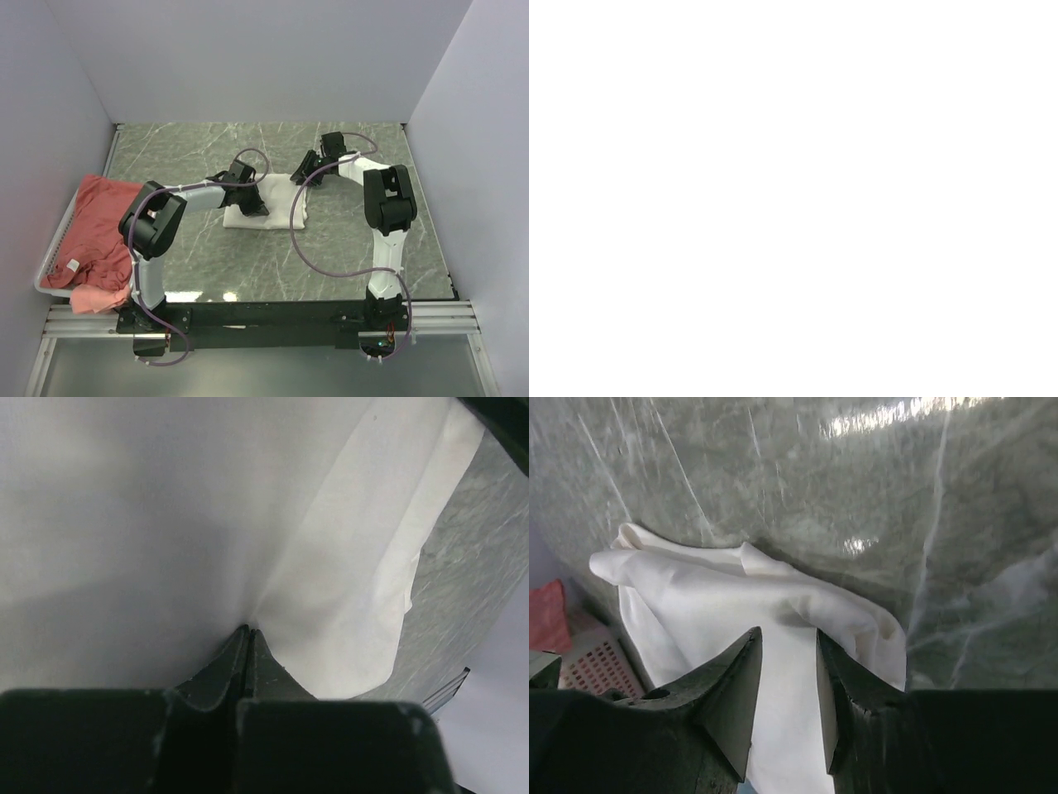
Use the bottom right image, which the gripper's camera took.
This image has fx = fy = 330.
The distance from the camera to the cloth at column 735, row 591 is 16 centimeters.
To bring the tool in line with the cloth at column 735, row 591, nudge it left.
